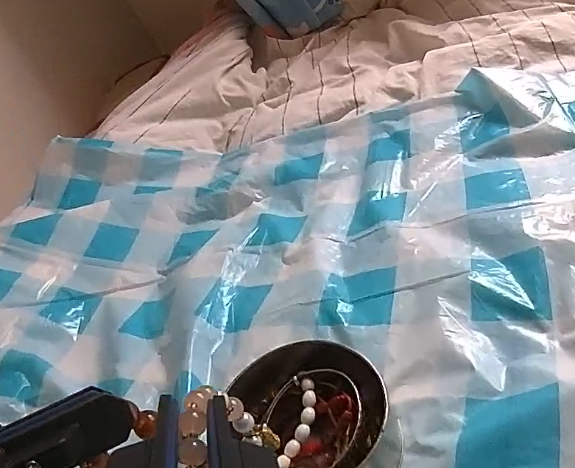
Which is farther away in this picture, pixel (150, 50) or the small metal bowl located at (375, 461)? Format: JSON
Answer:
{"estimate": "pixel (150, 50)"}
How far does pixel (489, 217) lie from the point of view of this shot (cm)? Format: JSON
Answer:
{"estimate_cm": 33.1}
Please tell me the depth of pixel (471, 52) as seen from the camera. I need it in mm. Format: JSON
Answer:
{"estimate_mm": 519}
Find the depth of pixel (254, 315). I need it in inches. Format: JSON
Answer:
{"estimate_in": 13.9}
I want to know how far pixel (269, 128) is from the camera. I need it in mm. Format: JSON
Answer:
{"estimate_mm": 653}
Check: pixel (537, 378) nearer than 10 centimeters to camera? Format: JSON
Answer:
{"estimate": false}
